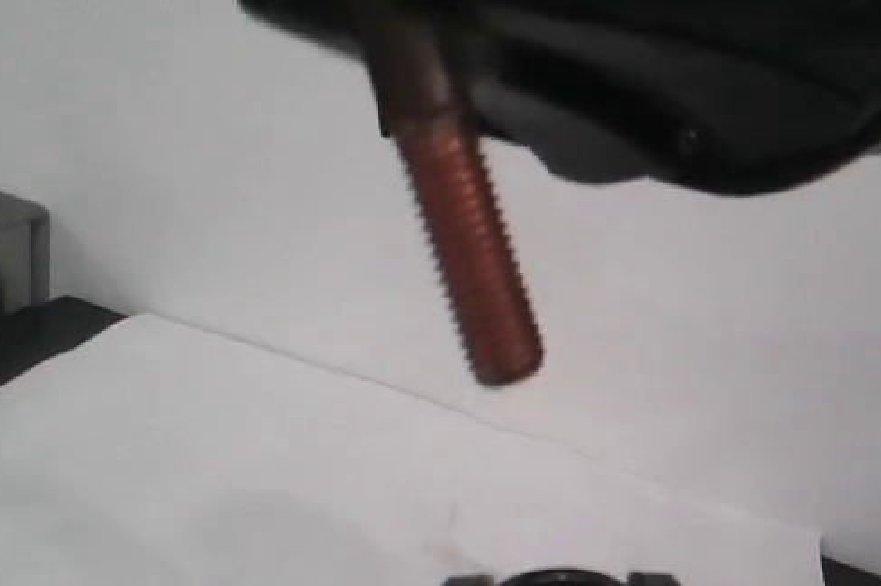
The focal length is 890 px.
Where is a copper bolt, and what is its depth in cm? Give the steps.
Pixel: (423, 99)
Edges: (416, 197), (487, 172)
Size in pixels = sqrt((487 - 416)**2 + (197 - 172)**2) = 75 px
True size ~ 1.1 cm
Depth = focal length * true size / size in pixels = 890 * 1.1 / 75 = 13.1 cm
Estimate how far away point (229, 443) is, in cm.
61.8
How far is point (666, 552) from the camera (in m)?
0.626
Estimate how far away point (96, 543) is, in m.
0.502
